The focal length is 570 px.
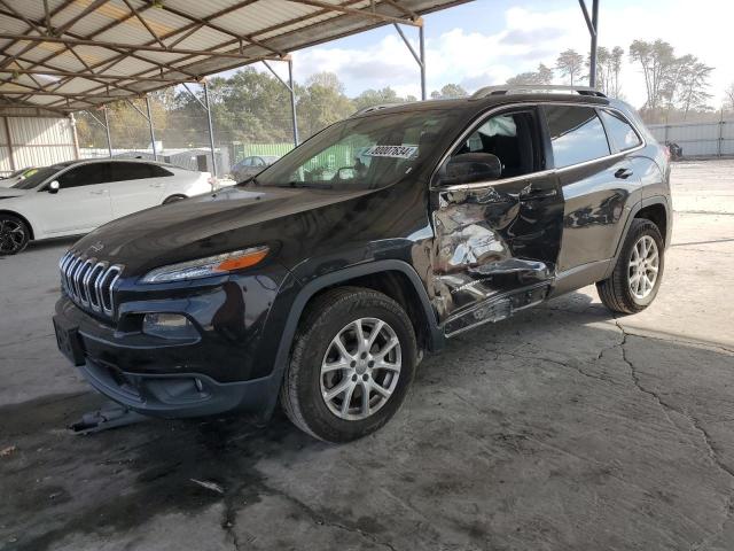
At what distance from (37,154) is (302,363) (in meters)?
31.6

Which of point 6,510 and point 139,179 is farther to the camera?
point 139,179

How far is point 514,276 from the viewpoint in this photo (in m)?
3.52

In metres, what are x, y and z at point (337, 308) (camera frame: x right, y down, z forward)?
(-0.14, 0.15, 2.69)

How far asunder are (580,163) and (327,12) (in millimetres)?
9048

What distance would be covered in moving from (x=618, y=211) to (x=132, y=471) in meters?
3.64

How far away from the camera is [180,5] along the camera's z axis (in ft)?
39.8

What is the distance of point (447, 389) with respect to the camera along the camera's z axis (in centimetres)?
352

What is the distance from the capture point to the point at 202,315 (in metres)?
2.40

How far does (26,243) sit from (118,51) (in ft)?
23.7

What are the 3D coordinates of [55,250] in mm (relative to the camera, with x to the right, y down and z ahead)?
(-5380, -426, 9867)

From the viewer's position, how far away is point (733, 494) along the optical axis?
7.81 ft

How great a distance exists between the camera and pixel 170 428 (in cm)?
317

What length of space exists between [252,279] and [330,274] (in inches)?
15.0

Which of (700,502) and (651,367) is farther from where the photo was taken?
(651,367)

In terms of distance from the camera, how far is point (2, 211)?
30.3ft

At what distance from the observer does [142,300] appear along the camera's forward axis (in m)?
2.46

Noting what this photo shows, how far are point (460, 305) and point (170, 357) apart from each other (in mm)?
1603

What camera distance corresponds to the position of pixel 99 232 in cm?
327

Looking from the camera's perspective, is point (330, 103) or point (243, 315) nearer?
point (243, 315)

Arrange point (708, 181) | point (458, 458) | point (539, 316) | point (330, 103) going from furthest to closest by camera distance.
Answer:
1. point (330, 103)
2. point (708, 181)
3. point (539, 316)
4. point (458, 458)

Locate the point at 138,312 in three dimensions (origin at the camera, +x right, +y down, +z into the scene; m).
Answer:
(-0.99, 0.16, 2.46)

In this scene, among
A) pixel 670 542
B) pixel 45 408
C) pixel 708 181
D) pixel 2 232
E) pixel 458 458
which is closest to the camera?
pixel 670 542
